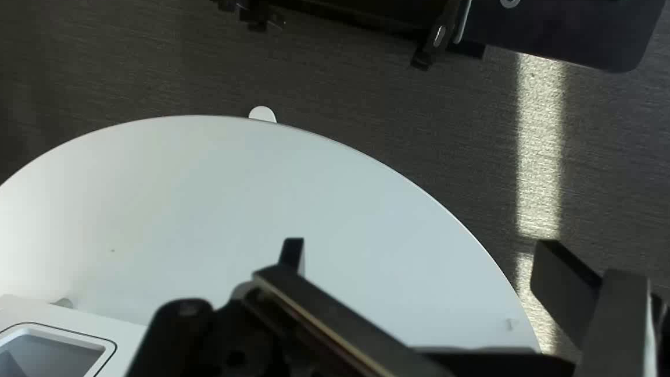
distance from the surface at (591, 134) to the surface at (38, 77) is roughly 177 cm
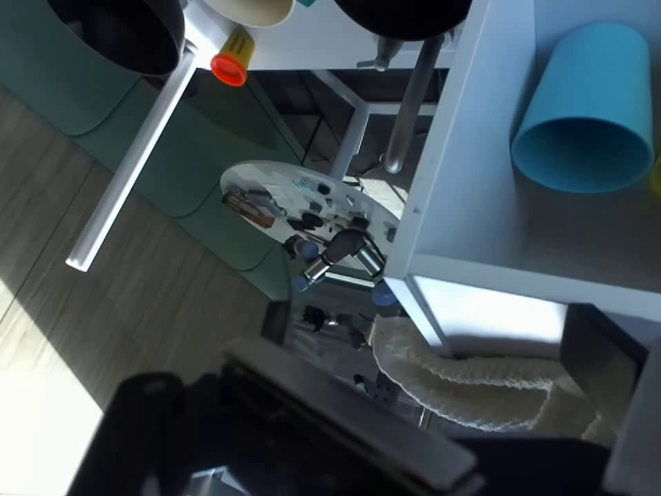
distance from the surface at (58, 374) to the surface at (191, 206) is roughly 110 cm
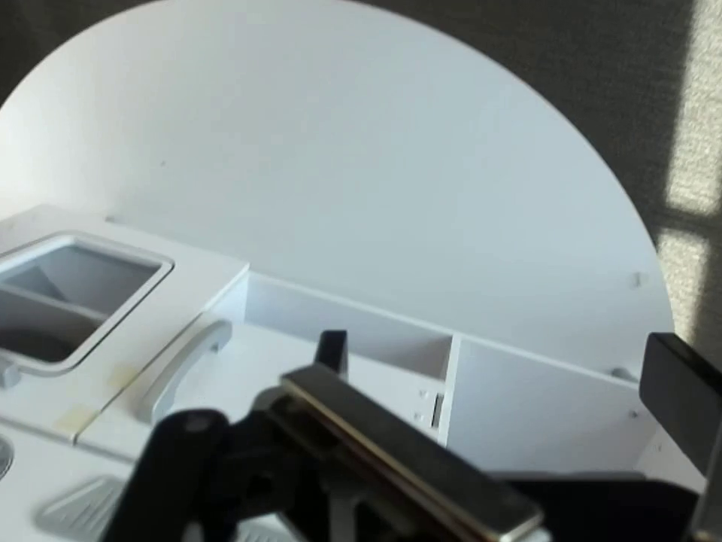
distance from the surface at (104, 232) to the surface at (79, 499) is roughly 37 cm
